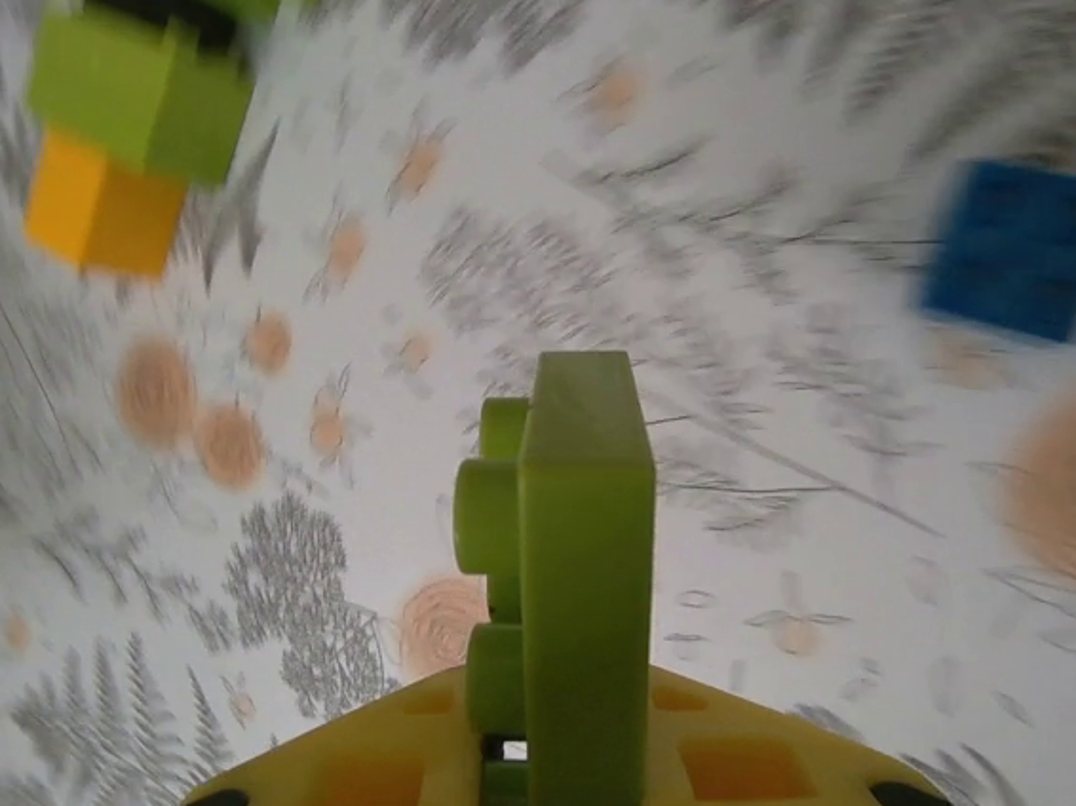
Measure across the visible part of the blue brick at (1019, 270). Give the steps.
Actual size ≈ 3.2 cm
Endpoints: (1006, 329), (1044, 170)
Size in the image = √((1044 − 1006)² + (329 − 170)²) = 163 px
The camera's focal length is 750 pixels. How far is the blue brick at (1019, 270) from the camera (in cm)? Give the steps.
Depth = focal length × actual size ÷ size in the image = 750 × 3.2 ÷ 163 = 14.7 cm
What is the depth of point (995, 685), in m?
0.17
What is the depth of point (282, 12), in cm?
24.1
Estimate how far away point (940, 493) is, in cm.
17.2
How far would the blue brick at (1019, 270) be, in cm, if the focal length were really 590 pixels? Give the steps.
Depth = focal length × actual size ÷ size in the image = 590 × 3.2 ÷ 163 = 11.6 cm
